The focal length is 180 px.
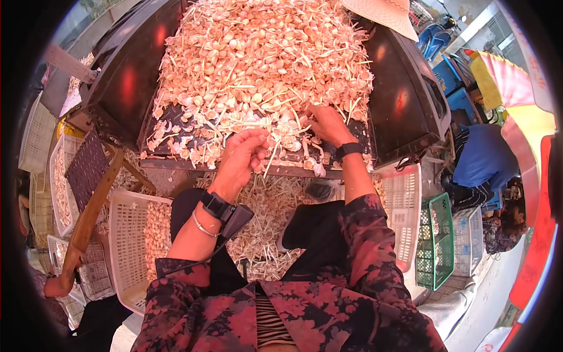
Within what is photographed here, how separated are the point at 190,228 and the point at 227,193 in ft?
0.295

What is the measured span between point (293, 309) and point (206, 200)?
0.721ft

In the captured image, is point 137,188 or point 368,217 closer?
point 368,217

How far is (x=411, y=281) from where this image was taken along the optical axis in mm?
797

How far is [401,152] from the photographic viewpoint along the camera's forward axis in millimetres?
357

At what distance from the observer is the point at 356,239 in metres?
0.303

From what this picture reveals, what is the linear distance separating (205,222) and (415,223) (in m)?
0.728

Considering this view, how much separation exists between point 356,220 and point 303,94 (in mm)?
326

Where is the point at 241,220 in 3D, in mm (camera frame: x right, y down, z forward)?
(-83, 72, 302)

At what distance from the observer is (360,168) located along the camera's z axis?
33.8 centimetres

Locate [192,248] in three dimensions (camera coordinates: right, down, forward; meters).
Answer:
(-0.163, 0.115, 0.259)

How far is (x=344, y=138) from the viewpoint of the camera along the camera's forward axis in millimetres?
350

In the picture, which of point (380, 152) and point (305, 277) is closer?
point (305, 277)

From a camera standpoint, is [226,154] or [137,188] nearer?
[226,154]

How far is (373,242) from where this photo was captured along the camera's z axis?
0.946 ft

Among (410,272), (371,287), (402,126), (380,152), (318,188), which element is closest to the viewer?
(371,287)

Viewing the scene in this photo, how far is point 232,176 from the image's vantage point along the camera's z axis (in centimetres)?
29.6

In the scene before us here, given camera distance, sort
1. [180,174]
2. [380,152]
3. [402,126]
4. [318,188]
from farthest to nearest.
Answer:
[318,188], [180,174], [380,152], [402,126]

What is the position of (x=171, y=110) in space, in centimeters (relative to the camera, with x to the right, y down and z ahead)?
(-30.4, -17.8, 36.6)

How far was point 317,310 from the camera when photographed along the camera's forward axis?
0.206m

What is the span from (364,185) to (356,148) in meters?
0.080

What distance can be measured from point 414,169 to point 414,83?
47.1 centimetres

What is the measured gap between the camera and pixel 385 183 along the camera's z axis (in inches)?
32.69
